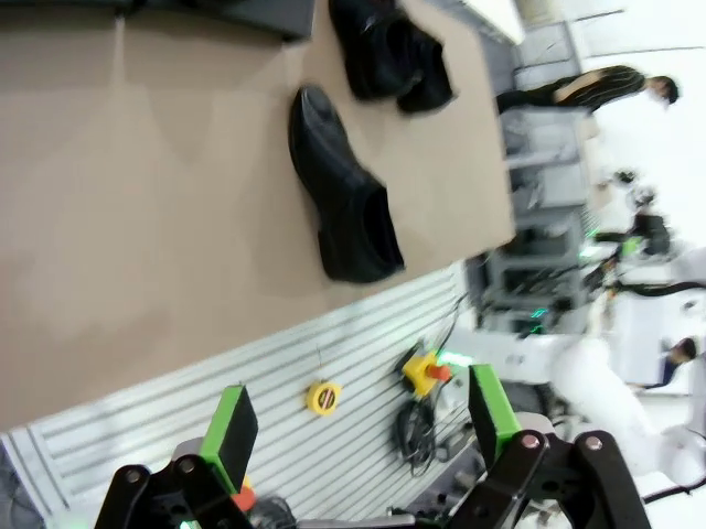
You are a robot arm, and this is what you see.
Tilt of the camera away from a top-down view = 46 deg
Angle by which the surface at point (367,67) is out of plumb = 1 deg
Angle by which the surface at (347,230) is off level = 88 deg
